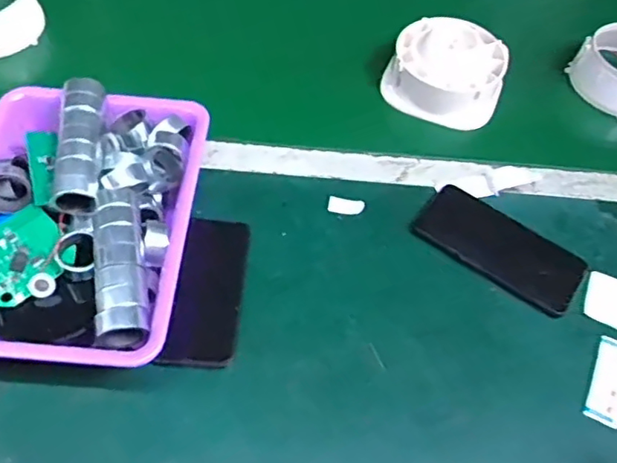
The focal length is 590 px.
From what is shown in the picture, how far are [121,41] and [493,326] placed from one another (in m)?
0.759

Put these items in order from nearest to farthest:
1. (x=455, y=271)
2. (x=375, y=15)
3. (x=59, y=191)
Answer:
(x=59, y=191) < (x=455, y=271) < (x=375, y=15)

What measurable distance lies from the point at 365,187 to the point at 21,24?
47.2 cm

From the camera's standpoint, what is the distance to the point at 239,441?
0.481m

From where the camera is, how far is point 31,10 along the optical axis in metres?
0.734

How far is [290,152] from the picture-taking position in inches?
25.69

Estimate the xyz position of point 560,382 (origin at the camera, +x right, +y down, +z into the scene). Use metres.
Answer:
(0.214, 0.128, 0.503)

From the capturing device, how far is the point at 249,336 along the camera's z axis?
0.517m

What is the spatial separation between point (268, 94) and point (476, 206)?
0.598 m

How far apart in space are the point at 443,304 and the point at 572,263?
0.448 feet

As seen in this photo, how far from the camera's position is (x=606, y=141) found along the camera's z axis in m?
0.748

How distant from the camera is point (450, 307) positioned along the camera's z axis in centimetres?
54.1

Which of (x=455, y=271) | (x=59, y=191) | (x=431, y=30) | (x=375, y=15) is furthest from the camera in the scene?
(x=375, y=15)

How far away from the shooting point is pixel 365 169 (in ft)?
2.190

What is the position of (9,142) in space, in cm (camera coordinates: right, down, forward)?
(-27.9, -8.3, 55.4)

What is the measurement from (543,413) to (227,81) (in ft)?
2.559

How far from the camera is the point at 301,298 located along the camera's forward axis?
543 mm

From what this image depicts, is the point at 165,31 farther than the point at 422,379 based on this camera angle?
Yes

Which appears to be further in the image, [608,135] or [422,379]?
[608,135]

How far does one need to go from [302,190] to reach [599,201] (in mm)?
315

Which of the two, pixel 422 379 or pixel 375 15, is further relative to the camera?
pixel 375 15

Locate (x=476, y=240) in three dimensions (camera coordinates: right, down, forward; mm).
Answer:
(166, 8, 584)

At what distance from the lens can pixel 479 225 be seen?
59.3 centimetres
